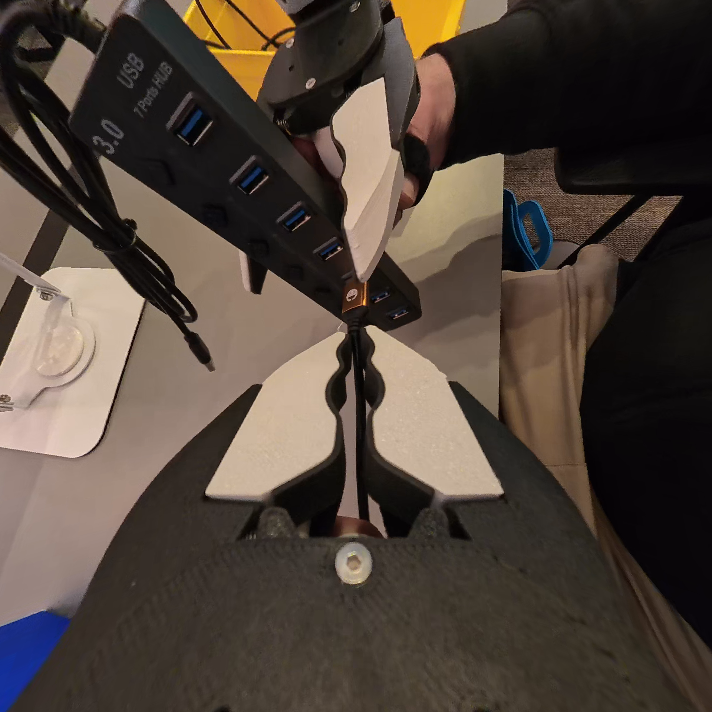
Nearer to camera: the yellow plastic bin seen at (239, 61), or point (8, 236)?
=> yellow plastic bin seen at (239, 61)
From the camera's point of view, is point (271, 575) or point (353, 304) farther away?
=> point (353, 304)
How far does point (75, 336) lie from the point of view of this shot? Use cm.
=> 35.4
What's the range from the camera to point (534, 309)? Use cm.
=> 31.6
Range to point (47, 555)? Use cm.
=> 30.1
Estimate how far the yellow plastic bin seen at (239, 61) lies from point (75, 336) in the physical scene. Use cm.
=> 35.8
Could you estimate how far point (418, 89) is from the camera? Use cm.
=> 13.5
How far do you reckon point (353, 304) is from point (271, 575)? Use cm.
=> 10.9
